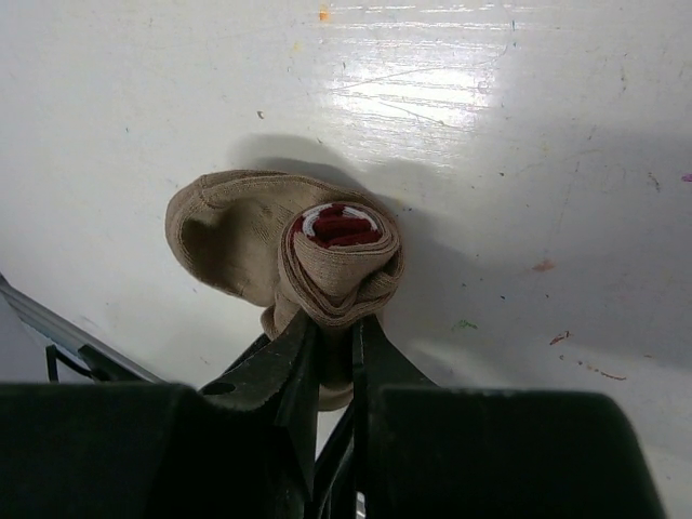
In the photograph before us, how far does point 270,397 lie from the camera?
0.221ft

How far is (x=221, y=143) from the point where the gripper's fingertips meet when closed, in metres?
0.080

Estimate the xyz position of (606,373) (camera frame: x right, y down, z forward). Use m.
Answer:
(0.078, 0.036, 0.131)

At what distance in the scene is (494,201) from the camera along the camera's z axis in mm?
118

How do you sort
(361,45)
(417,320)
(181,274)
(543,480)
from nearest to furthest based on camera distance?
1. (543,480)
2. (361,45)
3. (417,320)
4. (181,274)

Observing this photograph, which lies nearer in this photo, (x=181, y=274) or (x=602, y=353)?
(x=602, y=353)

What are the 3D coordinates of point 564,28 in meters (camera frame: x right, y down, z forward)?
(0.044, -0.047, 0.087)

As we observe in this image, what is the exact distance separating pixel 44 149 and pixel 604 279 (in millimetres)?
300

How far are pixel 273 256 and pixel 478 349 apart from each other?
86 millimetres

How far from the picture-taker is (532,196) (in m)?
0.111

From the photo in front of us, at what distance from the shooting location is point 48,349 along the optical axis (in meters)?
0.607

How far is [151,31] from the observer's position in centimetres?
15.1

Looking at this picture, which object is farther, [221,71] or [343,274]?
[221,71]

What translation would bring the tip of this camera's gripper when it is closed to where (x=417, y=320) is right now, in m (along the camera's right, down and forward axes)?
(0.030, 0.006, 0.014)

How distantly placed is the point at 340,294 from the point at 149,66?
0.120 m

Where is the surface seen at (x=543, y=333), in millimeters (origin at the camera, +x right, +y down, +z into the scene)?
(60, 24, 135)

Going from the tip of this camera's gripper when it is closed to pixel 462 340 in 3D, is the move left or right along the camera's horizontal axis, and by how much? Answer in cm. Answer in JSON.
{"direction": "right", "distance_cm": 4.5}

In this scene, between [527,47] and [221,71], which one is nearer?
[527,47]

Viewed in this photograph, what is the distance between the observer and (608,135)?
0.309 feet

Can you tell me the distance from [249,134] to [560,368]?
13.5 cm

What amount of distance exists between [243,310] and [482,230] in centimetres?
15.2

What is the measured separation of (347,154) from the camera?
0.136 metres

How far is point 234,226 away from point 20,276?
0.473m

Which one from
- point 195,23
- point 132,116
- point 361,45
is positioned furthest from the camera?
point 132,116

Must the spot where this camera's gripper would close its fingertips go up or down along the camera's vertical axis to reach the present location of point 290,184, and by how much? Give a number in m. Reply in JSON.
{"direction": "up", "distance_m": 0.043}

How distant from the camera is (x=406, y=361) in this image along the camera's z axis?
0.091 m

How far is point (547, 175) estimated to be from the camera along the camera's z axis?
4.18 inches
